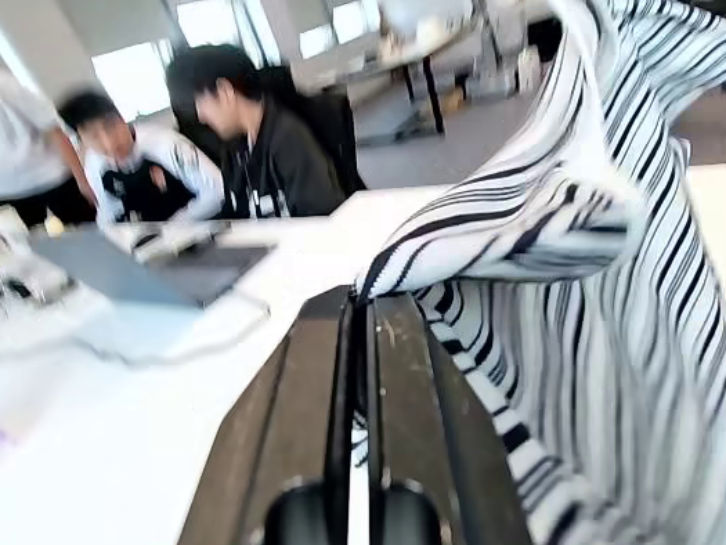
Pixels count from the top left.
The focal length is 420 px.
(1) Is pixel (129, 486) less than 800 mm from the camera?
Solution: yep
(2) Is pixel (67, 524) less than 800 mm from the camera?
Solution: yep
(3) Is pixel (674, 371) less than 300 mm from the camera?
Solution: yep
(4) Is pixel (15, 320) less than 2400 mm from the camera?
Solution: yep
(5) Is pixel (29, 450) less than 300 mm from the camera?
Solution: nope
